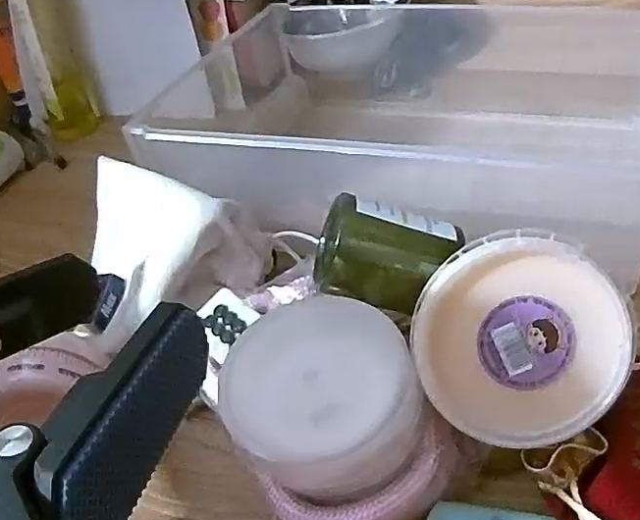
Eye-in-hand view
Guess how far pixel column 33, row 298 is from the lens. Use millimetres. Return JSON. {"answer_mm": 142}
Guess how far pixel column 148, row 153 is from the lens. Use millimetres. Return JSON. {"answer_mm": 301}
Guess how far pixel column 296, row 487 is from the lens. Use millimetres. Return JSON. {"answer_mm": 185}
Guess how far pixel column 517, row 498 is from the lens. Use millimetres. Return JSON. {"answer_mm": 194}
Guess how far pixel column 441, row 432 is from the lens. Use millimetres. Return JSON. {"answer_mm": 190}
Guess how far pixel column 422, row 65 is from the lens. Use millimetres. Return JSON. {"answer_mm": 376}
